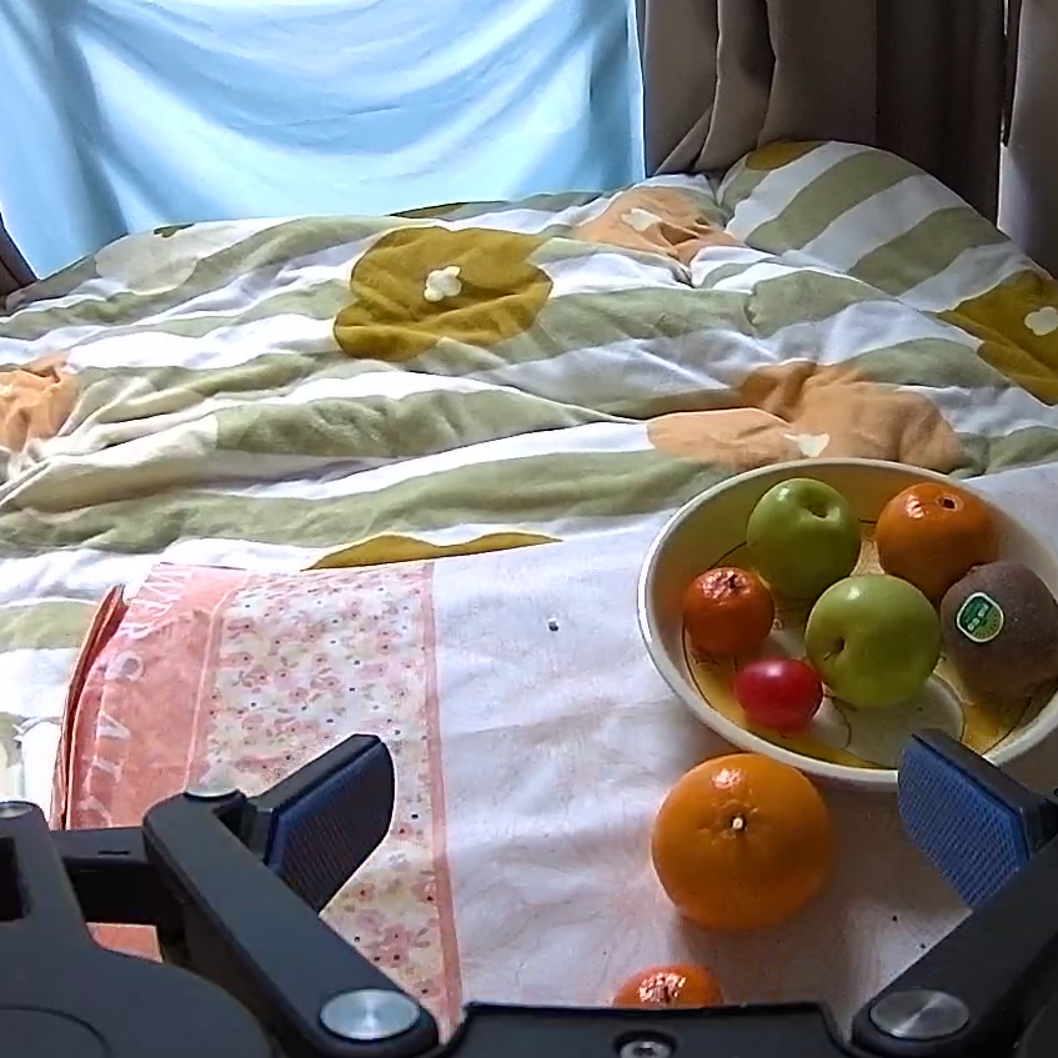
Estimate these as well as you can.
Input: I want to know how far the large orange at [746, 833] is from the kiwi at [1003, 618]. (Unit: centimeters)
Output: roughly 14.9 cm
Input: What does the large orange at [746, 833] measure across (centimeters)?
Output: roughly 6.0 cm
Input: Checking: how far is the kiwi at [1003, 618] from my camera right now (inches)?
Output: roughly 14.1 in
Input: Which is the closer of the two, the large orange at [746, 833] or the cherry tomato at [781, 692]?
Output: the large orange
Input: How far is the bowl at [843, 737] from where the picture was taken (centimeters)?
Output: roughly 36.4 cm
